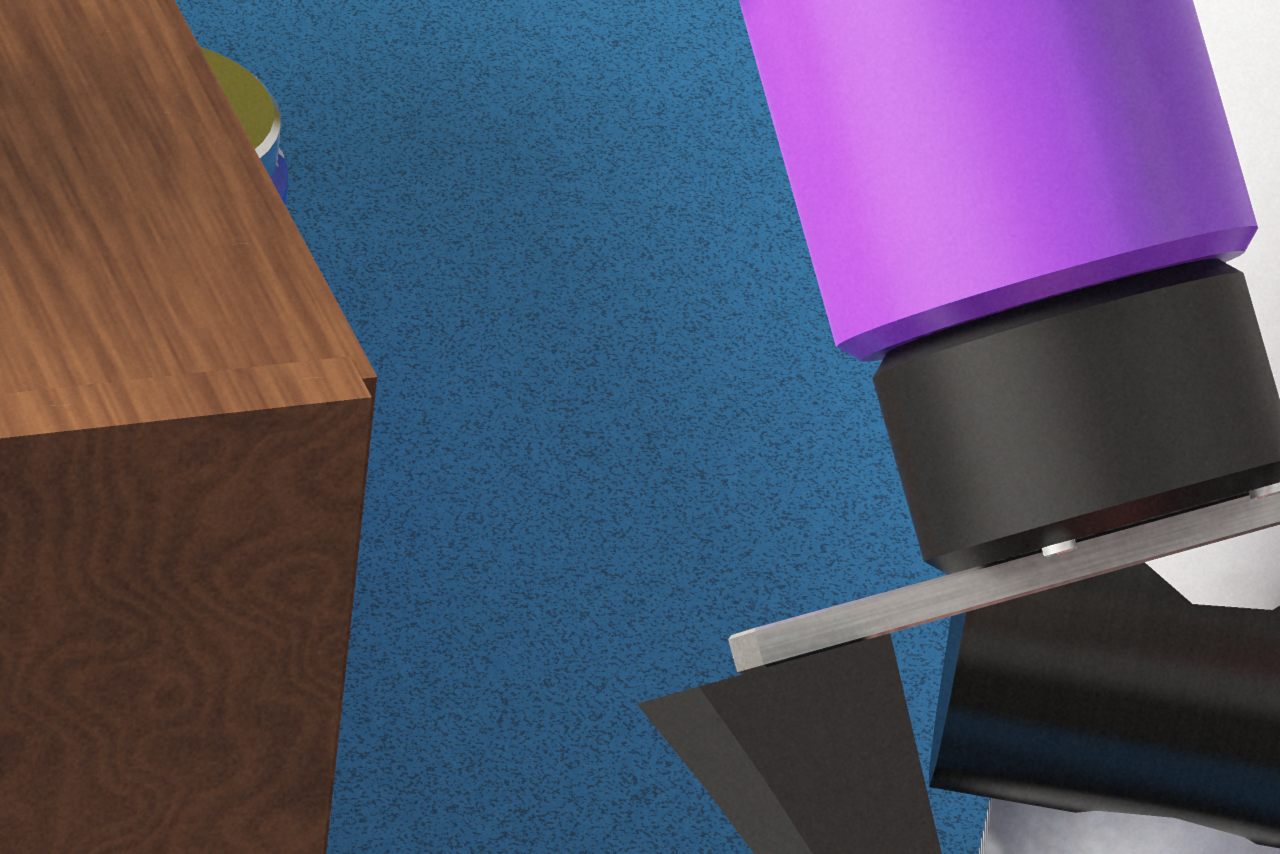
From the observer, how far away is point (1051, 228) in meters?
0.70

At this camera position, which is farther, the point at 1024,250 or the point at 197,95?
the point at 197,95

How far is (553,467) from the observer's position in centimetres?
145.9

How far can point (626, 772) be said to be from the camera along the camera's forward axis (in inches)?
52.94

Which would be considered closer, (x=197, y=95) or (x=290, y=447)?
(x=290, y=447)

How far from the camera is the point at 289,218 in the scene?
100.8 cm

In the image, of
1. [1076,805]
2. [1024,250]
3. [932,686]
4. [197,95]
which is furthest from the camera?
[932,686]

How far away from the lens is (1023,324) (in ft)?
2.33

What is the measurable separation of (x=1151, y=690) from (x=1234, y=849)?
0.06 meters

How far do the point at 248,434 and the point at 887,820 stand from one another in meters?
0.28

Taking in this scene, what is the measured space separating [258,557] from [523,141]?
2.127 ft

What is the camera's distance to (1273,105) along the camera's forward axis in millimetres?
1018

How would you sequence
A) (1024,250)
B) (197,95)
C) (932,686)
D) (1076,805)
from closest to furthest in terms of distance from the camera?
(1024,250) < (197,95) < (1076,805) < (932,686)

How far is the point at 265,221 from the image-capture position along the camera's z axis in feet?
3.30

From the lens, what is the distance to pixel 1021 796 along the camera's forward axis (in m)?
1.14

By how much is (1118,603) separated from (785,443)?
15.55 inches

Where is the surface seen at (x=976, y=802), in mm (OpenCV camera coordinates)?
(93, 104, 1352)

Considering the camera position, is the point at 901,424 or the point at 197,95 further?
the point at 197,95

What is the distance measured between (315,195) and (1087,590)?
525 mm

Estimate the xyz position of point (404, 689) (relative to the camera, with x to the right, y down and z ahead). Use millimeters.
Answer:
(-66, 73, 1363)

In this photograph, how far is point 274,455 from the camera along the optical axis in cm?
95.8

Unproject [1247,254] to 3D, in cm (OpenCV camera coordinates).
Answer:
(12.9, -3.7, 104.0)

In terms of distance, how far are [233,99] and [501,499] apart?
14.8 cm
